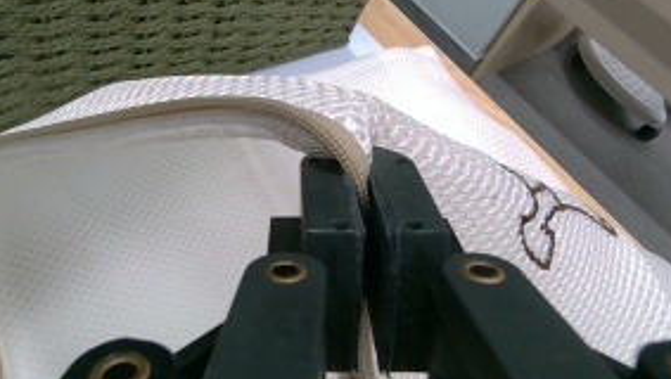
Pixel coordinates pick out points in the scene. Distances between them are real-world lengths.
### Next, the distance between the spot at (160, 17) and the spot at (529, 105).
approximately 1532 millimeters

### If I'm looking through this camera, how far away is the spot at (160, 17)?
approximately 262 millimeters

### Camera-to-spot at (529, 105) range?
approximately 1617 millimeters

